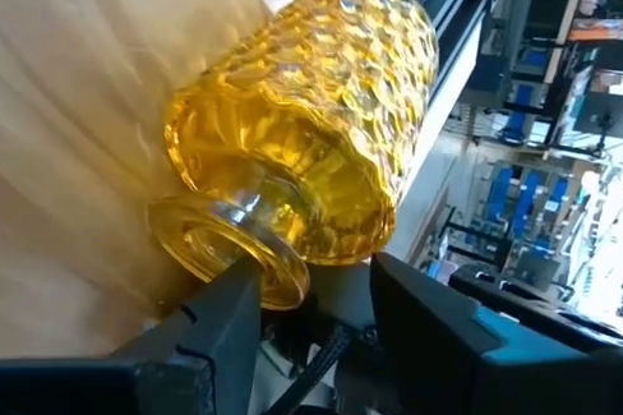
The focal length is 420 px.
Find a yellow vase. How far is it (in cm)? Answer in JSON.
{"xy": [292, 123], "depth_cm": 9.8}
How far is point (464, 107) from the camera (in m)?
4.20
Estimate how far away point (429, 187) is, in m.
4.47
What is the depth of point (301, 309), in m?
0.16
